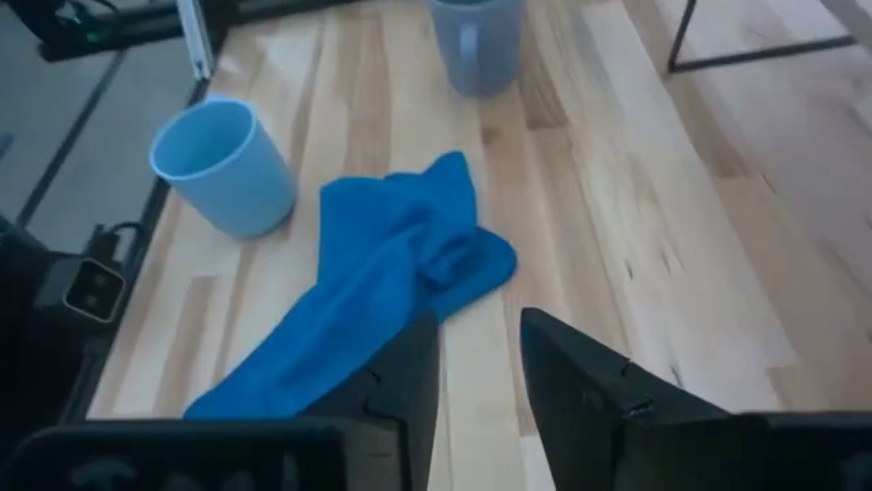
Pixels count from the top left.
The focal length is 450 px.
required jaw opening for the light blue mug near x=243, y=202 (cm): 8.1
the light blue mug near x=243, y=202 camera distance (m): 0.356
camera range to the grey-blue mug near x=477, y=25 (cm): 37.3
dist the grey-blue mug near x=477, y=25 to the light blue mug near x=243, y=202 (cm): 24.4
